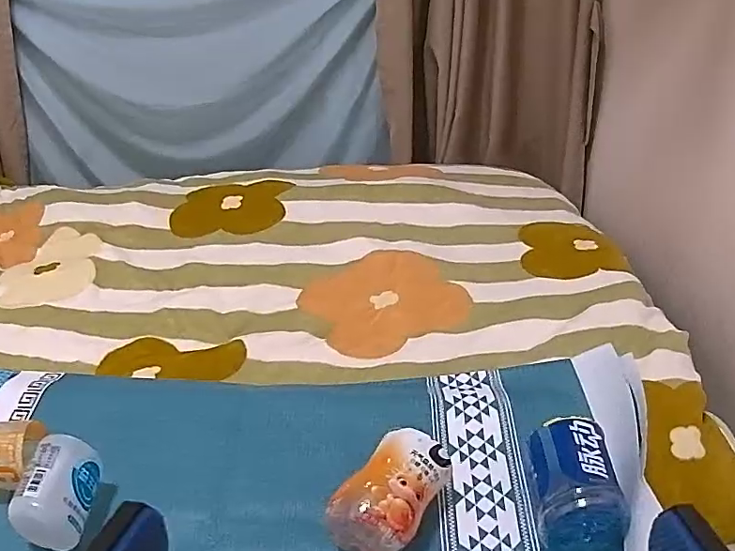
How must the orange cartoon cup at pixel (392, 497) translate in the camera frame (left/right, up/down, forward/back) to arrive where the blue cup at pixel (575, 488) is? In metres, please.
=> 0.121 meters right, 0.003 meters up and 0.000 meters forward
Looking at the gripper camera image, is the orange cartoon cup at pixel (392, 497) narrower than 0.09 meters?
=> yes
